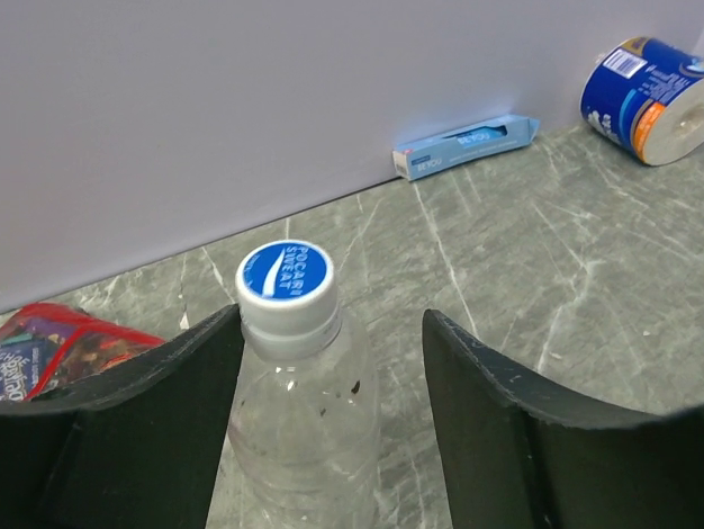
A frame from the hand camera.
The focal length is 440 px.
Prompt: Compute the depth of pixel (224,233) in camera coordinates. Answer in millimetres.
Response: 466

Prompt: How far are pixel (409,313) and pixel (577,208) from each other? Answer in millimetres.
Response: 218

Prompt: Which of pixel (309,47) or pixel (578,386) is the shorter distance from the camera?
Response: pixel (578,386)

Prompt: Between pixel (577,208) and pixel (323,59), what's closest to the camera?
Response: pixel (323,59)

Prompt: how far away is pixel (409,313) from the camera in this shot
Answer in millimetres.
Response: 372

